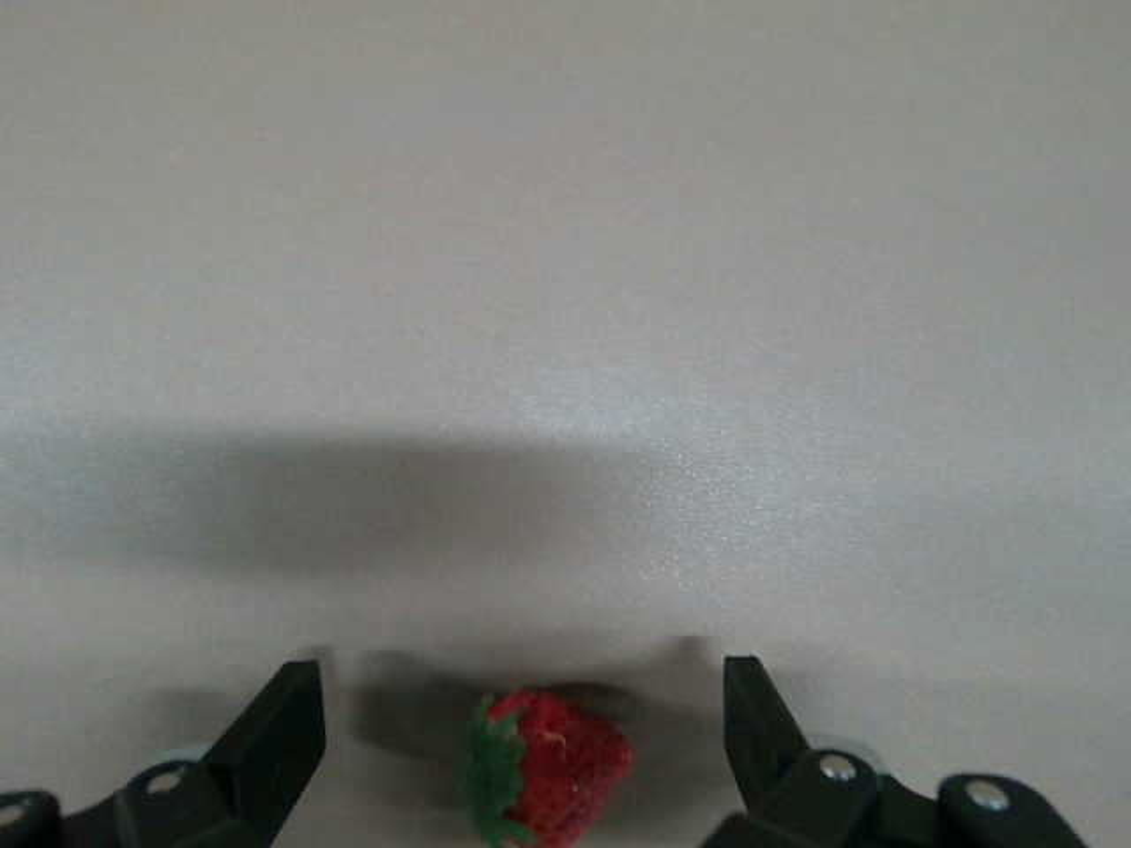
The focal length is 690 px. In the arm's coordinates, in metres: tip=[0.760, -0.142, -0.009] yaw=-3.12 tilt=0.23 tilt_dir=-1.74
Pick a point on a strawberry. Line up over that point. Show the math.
Strawberry: at (543, 760)
Where the gripper would land: (524, 675)
Error right in the image ≈ 0.005 m
Error up in the image ≈ -0.008 m
Image right, in the arm's axes = (cos(yaw), sin(yaw)) = (cos(-3.12), sin(-3.12)) = (-1.000, -0.022)
Image up, in the arm's axes = (-sin(yaw), cos(yaw)) = (0.022, -1.000)
Move = error right × image right + error up × image up = 0.005 × (-1.000, -0.022) + (-0.008) × (0.022, -1.000) = (-0.005, 0.008) m
Target = tip + move = (0.760, -0.142) + (-0.005, 0.008) = (0.755, -0.134) m
Distance to move = √((-0.005)² + 0.008²) = 0.009 m
Lined up before moving (within 0.02 m)? 0.009 < 0.02, so yes
